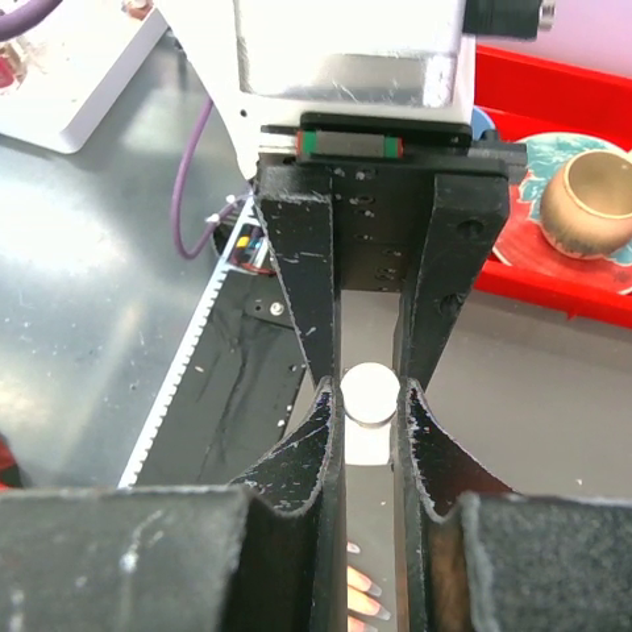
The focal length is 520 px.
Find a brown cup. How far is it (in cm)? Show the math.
Pixel: (605, 178)
Opposite edges: (593, 150), (596, 257)
Size in the image = √((596 − 593)² + (257 − 150)²) = 107 px
Real size ≈ 10.7 cm
Depth = focal length × real size ÷ size in the image = 520 × 10.7 ÷ 107 = 52.0 cm
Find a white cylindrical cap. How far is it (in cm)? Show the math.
Pixel: (370, 387)
Opposite edges: (342, 393), (398, 393)
Size in the image = 398 − 342 = 56 px
Real size ≈ 1.4 cm
Depth = focal length × real size ÷ size in the image = 520 × 1.4 ÷ 56 = 13.0 cm
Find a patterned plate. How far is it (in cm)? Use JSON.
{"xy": [523, 246], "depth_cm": 56.1}
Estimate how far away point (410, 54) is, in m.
0.09
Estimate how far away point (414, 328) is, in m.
0.18
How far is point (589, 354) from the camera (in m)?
0.54
